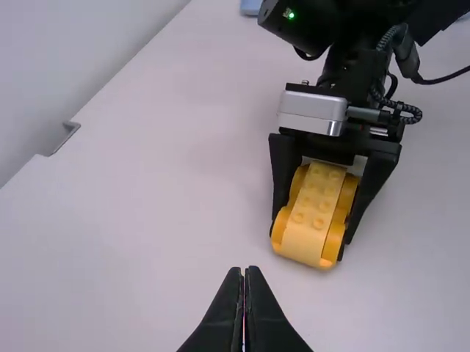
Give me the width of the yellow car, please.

5.1 cm

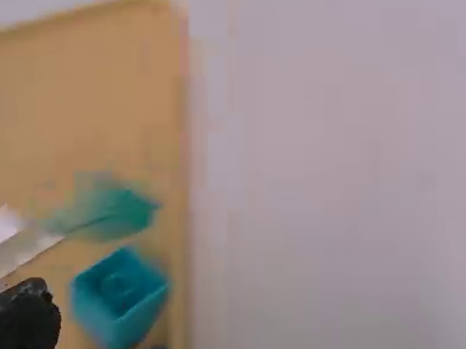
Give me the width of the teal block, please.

4.1 cm

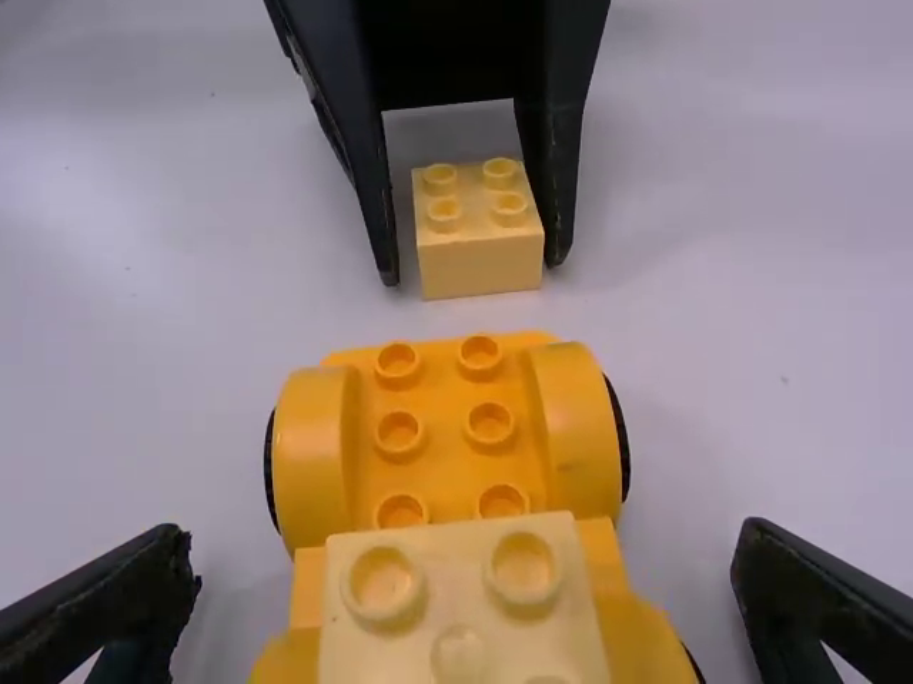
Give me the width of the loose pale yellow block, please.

3.1 cm

